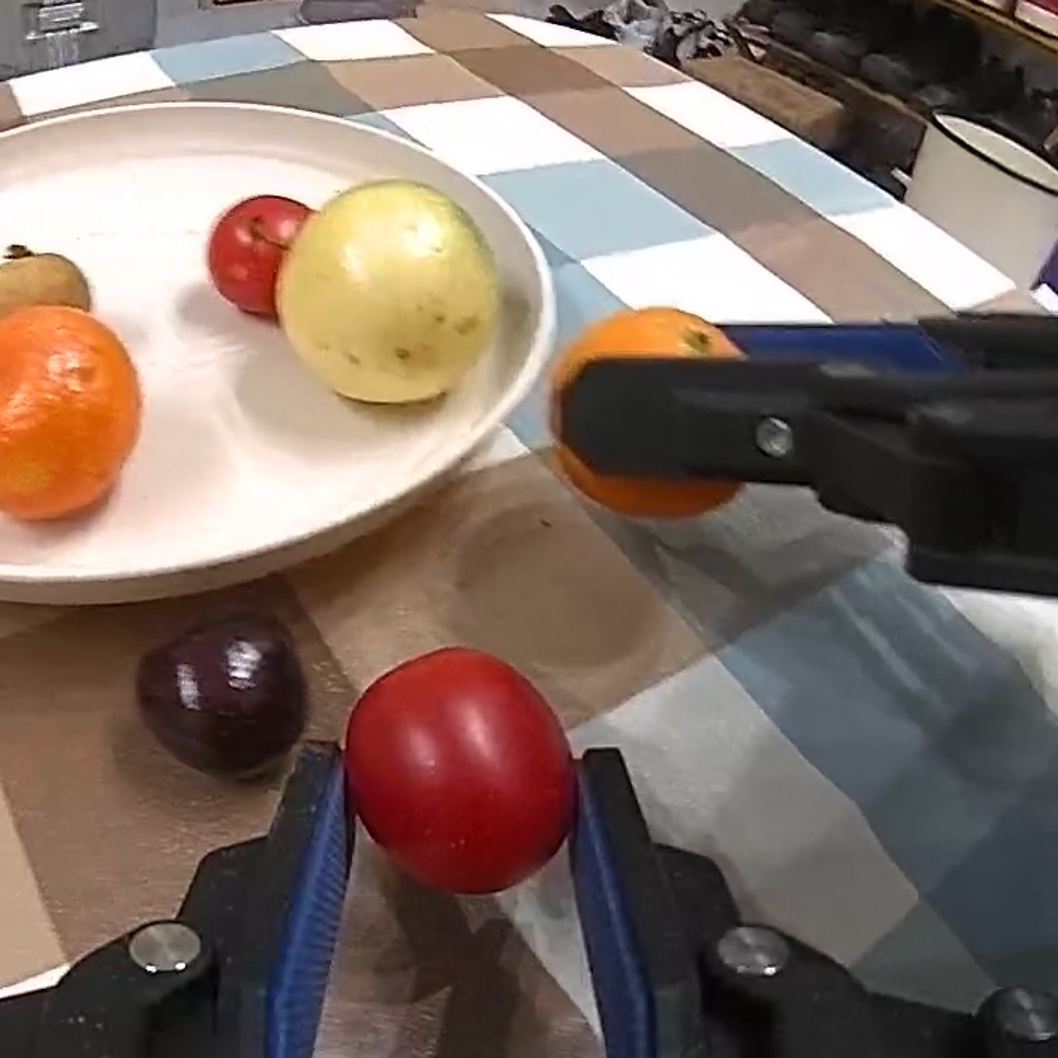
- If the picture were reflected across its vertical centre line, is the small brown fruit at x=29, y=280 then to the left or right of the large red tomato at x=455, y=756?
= right
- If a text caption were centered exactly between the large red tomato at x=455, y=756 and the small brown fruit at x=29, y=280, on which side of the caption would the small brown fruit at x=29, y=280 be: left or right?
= left
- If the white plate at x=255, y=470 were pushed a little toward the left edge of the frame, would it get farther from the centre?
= yes
